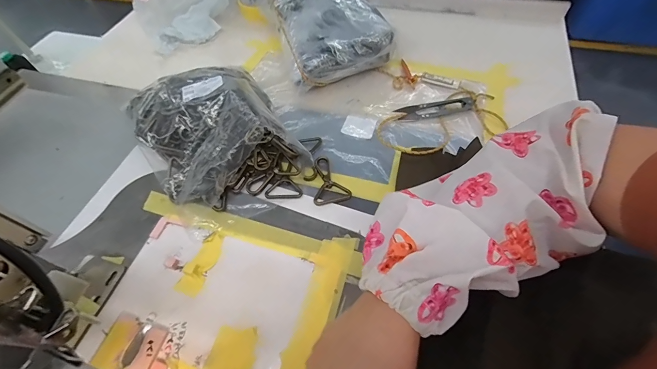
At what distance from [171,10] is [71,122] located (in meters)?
0.273

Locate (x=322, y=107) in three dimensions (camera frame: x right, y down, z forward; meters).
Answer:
(-0.008, -0.108, 0.439)

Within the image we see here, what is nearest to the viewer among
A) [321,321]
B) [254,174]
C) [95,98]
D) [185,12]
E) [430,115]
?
[321,321]

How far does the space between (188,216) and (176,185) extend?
4.0 cm

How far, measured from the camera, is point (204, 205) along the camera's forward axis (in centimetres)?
35.0

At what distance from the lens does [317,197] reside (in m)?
0.353

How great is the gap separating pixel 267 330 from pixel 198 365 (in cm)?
6.2

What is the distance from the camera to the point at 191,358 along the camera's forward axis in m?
0.273

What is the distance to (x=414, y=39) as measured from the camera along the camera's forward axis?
607 mm

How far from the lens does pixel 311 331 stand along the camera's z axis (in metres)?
0.278

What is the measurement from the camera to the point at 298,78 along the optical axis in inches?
16.91

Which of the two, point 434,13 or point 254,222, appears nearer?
point 254,222

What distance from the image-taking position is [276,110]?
43.0 centimetres

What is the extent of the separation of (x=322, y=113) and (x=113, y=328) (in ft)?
1.091

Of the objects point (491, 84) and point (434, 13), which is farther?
point (434, 13)

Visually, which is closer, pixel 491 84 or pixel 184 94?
pixel 184 94

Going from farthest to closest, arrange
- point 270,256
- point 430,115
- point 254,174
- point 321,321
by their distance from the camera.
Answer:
point 430,115 > point 254,174 > point 270,256 > point 321,321

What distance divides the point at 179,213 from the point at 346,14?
1.129ft

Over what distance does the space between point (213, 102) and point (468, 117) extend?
322 mm

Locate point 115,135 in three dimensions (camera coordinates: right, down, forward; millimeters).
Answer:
(-292, -67, 429)

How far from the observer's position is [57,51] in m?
0.750

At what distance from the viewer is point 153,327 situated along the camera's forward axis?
28.7cm

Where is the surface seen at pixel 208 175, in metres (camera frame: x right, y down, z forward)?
(-0.138, -0.011, 0.361)
